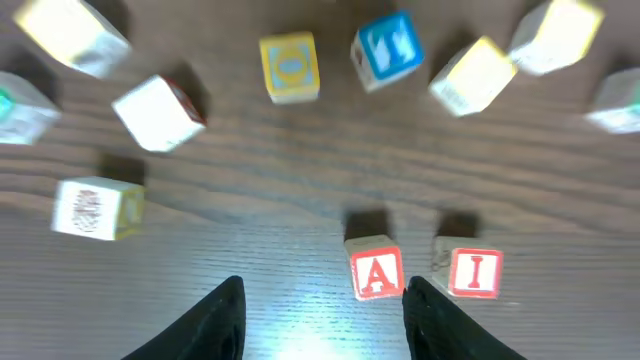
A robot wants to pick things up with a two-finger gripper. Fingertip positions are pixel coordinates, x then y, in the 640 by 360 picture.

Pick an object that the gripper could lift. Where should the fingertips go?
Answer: [[249, 78], [333, 71]]

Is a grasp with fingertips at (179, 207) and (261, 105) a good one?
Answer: No

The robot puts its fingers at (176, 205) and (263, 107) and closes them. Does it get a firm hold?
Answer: No

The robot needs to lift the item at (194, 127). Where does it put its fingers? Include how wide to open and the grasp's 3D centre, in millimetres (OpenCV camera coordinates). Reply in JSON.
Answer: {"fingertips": [[133, 141], [207, 94]], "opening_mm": 54, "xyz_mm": [-93, -38, 198]}

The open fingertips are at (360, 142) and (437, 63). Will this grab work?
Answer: No

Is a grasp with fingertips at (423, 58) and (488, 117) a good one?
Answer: Yes

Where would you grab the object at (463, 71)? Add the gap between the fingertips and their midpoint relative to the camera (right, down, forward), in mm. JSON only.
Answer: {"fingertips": [[431, 53], [491, 108]], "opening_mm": 53, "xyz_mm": [90, -64, 208]}

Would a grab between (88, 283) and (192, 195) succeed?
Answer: No

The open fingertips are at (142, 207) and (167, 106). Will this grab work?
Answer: No

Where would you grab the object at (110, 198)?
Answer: [[54, 243], [167, 162]]

